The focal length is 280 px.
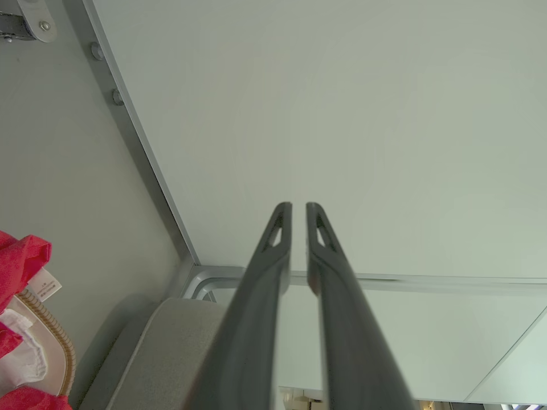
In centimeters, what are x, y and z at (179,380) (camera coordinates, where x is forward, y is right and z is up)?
(54.0, -17.7, -33.3)

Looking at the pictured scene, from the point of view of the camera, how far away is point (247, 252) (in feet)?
2.778

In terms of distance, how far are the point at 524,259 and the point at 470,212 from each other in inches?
9.50

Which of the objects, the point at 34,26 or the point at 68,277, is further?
the point at 68,277

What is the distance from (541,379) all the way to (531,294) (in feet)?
2.000

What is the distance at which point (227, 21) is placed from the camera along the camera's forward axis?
47.1 centimetres

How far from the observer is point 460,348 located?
965 millimetres

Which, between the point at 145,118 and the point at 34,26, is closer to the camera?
the point at 34,26

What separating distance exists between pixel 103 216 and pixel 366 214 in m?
0.615

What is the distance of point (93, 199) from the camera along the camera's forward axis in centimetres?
61.3

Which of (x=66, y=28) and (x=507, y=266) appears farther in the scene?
(x=507, y=266)

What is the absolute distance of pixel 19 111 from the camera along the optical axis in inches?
18.04

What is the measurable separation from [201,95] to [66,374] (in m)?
0.511

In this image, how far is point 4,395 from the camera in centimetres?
36.4

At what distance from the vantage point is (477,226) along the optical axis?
2.116 feet

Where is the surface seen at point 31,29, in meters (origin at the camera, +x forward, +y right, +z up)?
(0.403, -0.359, 0.260)

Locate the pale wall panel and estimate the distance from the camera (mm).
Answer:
(381,142), 558 mm

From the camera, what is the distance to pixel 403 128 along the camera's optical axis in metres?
0.532
